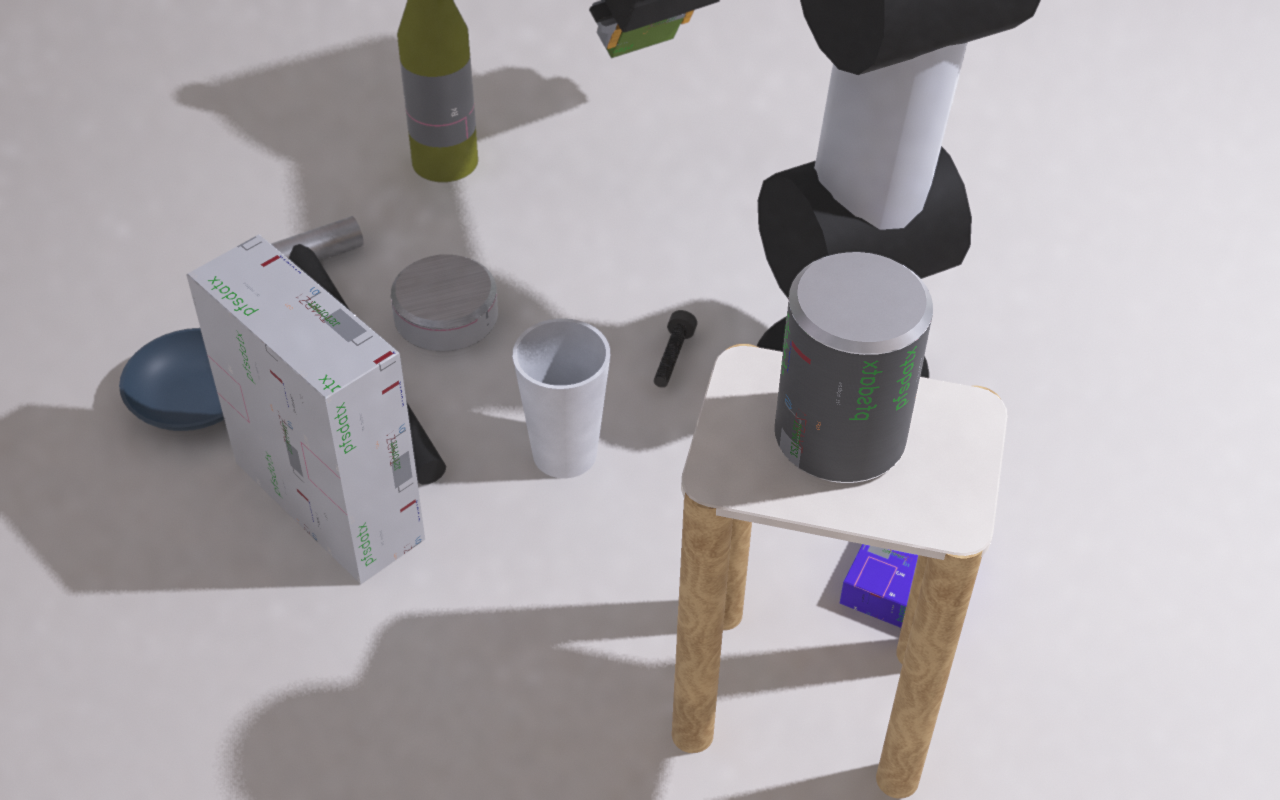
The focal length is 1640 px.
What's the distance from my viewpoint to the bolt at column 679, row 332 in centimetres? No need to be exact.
131cm

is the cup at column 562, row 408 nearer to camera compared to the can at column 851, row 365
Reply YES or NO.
NO

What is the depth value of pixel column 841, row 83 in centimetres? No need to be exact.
104cm

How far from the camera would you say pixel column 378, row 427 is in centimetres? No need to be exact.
108cm

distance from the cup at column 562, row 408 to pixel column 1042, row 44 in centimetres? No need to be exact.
73cm

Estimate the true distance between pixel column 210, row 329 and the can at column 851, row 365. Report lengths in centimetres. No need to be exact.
49cm

